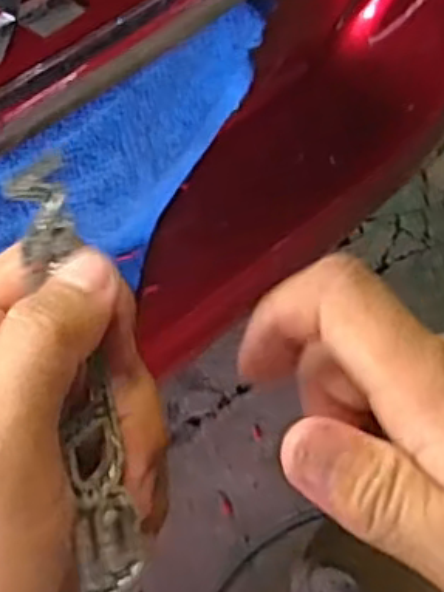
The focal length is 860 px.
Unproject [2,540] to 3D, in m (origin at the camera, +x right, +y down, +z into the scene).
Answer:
(-0.050, 0.054, 0.205)

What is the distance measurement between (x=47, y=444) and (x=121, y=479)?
0.029 meters

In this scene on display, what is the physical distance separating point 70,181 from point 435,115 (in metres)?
0.478

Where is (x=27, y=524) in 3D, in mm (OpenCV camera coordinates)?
(-45, 51, 208)

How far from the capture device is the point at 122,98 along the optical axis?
2.057ft

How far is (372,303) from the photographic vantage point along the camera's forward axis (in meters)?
0.240

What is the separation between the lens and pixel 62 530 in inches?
8.58

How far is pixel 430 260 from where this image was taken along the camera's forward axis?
1.528m

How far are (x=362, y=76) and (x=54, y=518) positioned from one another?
2.595 feet

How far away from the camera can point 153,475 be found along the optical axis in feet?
0.804

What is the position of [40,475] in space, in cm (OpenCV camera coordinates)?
(-4.3, 4.1, 21.1)

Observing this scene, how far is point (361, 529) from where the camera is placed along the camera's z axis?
0.238 m

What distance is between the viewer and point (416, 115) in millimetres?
951

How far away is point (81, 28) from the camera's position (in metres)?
0.506

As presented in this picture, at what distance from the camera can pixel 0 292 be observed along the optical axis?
9.45 inches

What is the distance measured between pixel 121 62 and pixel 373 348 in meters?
0.389
